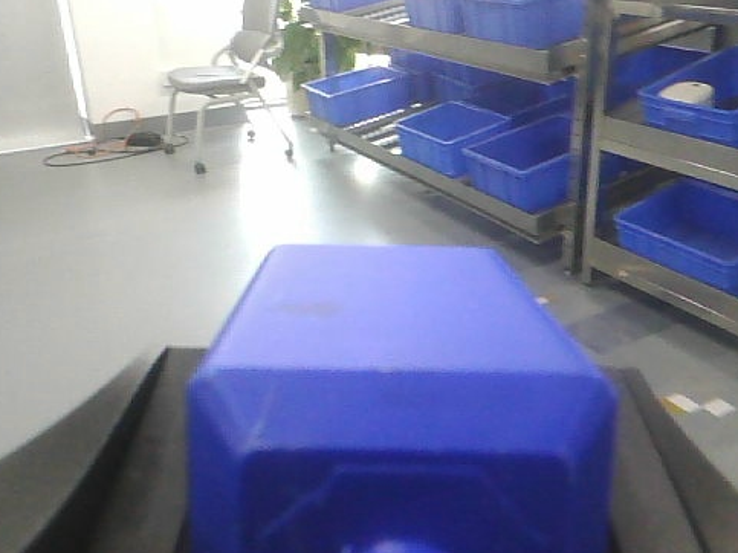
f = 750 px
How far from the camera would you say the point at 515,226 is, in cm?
around 254.9 centimeters
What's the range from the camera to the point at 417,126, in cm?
around 309.3 centimeters
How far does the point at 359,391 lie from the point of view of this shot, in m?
around 0.077 meters
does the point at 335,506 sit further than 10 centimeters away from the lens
no
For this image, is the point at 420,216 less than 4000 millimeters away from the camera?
yes
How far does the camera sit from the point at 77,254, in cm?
around 284.9 centimeters
